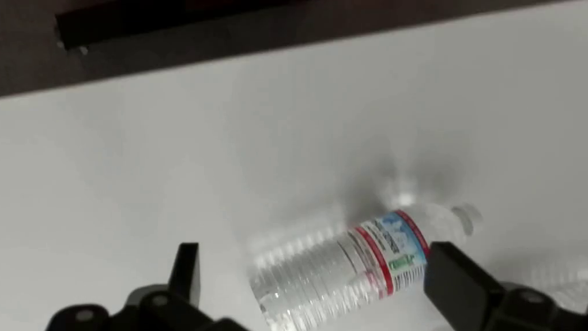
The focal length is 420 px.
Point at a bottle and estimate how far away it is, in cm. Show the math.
Location: (317, 278)
Edge pixels: (259, 304), (475, 209)
Apparent size = sqrt((475 - 259)**2 + (304 - 209)**2) = 236 px
True size ~ 20.4 cm
Depth = focal length * true size / apparent size = 420 * 20.4 / 236 = 36.3 cm
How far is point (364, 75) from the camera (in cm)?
35.2
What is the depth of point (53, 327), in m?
0.103
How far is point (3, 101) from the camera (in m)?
0.331
